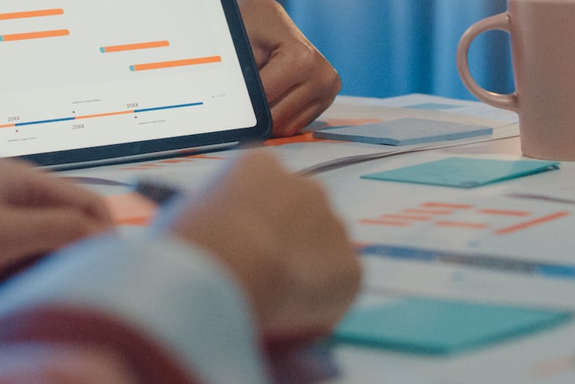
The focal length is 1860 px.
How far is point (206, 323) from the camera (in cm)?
61.8
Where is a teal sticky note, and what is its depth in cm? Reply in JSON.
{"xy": [441, 325], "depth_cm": 72.4}
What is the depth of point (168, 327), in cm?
60.9
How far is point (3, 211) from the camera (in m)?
0.76
